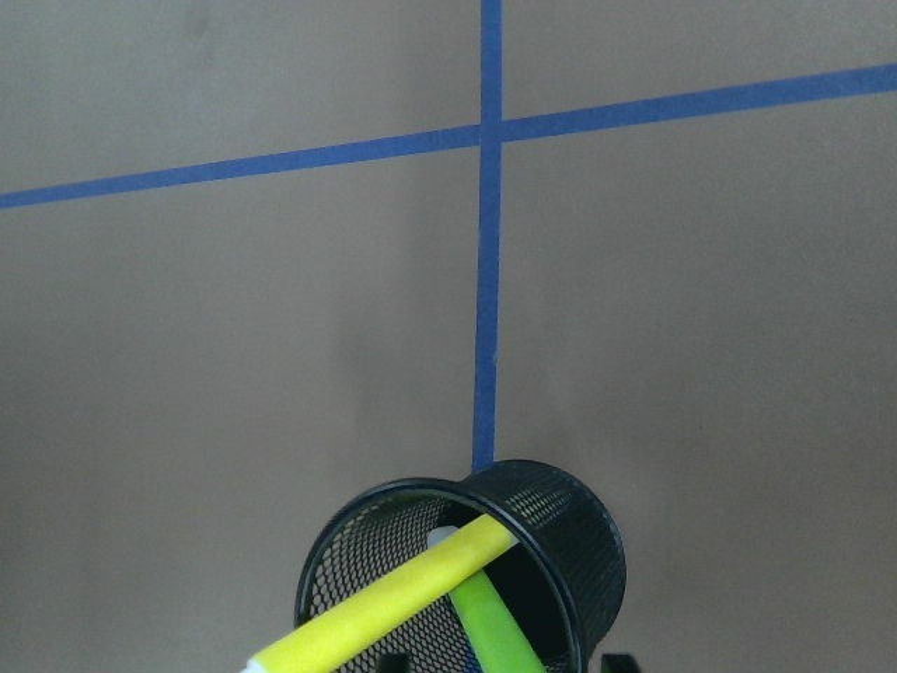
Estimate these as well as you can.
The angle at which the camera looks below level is 66°.
